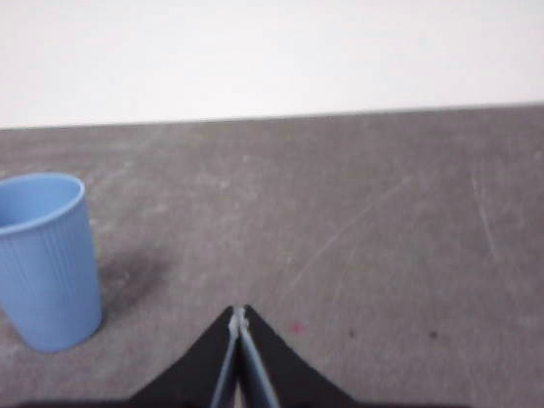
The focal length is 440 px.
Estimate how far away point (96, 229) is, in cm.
45.4
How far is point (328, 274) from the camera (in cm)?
35.5
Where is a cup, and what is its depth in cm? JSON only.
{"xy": [21, 228], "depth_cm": 24.5}
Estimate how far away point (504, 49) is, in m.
0.653
